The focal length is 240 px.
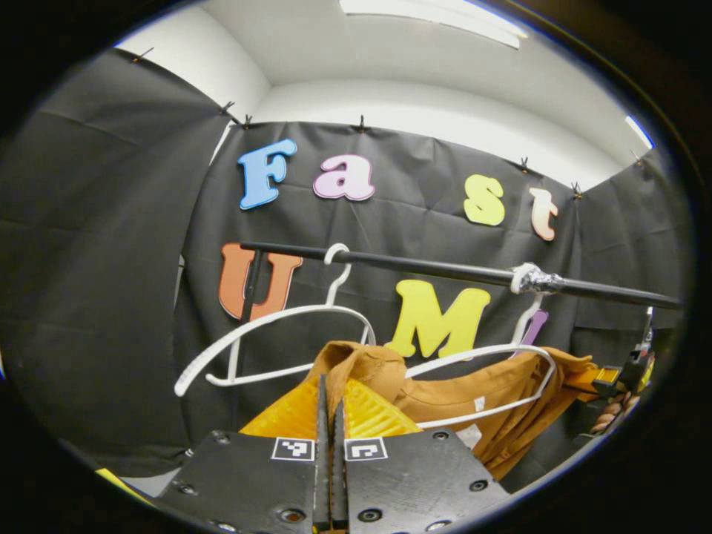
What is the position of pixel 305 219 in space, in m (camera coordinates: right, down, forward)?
(-0.169, -0.182, 0.775)

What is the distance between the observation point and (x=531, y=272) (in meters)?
0.18

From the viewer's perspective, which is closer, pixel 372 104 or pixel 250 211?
pixel 250 211

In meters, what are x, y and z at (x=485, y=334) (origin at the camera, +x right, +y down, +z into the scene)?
(0.438, 0.250, 0.680)

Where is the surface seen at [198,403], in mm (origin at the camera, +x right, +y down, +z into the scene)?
(-635, 646, 665)

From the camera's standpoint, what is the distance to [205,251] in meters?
0.73

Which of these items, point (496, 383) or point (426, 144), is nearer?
point (496, 383)

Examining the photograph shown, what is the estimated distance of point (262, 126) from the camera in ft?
2.82

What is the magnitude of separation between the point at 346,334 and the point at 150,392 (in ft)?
2.61

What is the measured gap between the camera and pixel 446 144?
807 mm

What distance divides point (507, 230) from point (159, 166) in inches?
49.69

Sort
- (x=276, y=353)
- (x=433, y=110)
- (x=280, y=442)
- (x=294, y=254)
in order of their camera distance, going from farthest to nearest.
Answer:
1. (x=433, y=110)
2. (x=276, y=353)
3. (x=294, y=254)
4. (x=280, y=442)

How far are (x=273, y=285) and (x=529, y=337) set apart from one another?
0.94 metres

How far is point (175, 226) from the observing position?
25.83 inches

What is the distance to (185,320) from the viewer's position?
70.7 cm

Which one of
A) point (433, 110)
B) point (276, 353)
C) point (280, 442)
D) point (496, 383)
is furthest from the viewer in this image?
point (433, 110)

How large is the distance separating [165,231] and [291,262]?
0.48 m

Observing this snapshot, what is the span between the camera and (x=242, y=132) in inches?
33.51

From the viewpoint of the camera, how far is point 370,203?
0.78 meters

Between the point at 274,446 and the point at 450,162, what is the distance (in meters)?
0.99

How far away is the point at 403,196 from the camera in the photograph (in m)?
0.78

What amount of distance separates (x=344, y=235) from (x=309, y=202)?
0.19 meters
